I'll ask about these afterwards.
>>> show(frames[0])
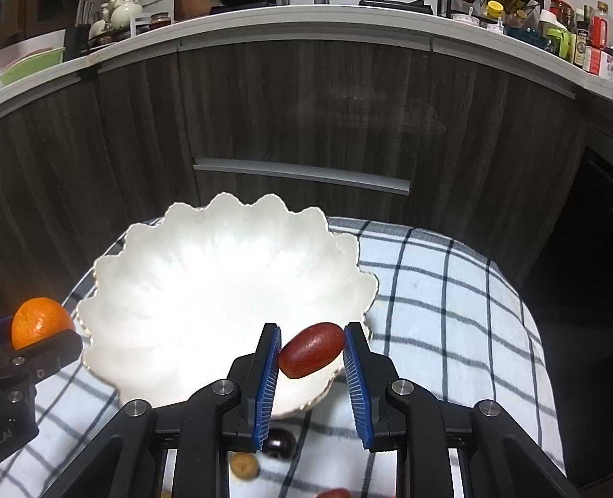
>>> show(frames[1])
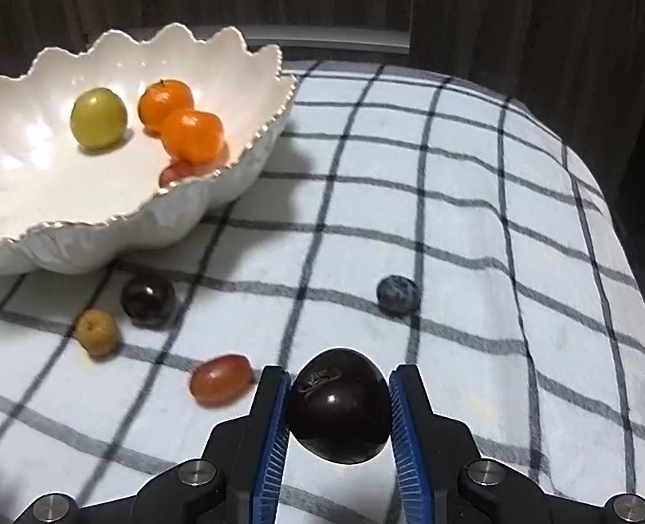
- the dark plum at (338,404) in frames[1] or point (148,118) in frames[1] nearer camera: dark plum at (338,404) in frames[1]
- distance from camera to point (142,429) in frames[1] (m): 0.201
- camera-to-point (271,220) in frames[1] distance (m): 0.302
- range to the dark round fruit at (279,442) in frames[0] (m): 0.188
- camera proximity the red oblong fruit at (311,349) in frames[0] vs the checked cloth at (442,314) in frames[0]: red oblong fruit
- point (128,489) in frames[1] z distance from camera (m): 0.178
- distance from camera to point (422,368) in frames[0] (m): 0.253
